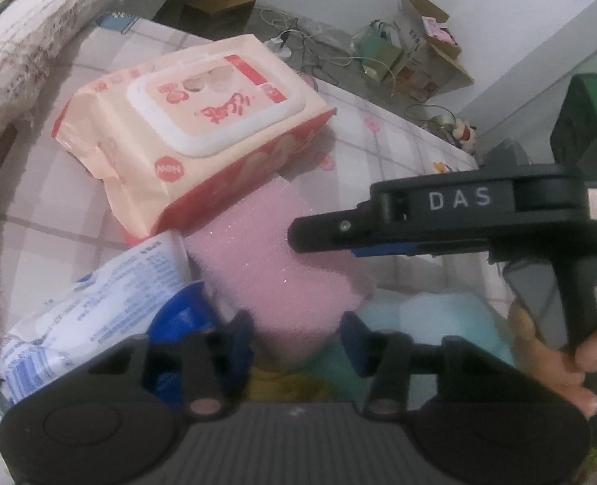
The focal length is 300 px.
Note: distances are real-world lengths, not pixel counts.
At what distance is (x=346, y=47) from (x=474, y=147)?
0.831m

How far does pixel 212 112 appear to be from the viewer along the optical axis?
6.15 inches

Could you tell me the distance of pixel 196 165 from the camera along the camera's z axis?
14.1cm

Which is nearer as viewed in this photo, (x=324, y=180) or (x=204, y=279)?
(x=204, y=279)

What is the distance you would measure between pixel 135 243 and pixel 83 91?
0.100 metres

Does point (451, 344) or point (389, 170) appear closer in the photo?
point (451, 344)

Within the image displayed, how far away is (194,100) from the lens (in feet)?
0.505

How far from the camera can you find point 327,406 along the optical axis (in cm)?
6.0

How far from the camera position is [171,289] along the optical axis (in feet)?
0.409

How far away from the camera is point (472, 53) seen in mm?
1122

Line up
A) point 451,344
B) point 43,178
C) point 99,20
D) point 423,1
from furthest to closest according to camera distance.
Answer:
point 423,1 > point 99,20 > point 43,178 > point 451,344

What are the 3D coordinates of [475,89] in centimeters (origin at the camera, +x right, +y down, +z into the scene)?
(86.2, -74.5, 114.7)

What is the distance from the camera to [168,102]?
0.145m

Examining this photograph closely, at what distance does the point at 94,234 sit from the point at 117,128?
0.063 metres

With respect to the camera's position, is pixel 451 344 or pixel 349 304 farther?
pixel 349 304

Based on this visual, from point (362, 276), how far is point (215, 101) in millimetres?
142

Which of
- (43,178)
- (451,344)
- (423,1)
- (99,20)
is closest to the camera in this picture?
(451,344)

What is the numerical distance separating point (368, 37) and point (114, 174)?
5.082 ft

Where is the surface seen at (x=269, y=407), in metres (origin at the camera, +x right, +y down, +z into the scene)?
(-0.006, 0.036, 0.060)

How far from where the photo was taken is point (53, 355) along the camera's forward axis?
8.6 cm

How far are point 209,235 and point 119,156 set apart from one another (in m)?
0.066

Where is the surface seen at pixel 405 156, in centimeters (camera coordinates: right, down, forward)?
(12.4, -10.0, 32.4)

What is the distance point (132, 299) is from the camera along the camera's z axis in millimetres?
113
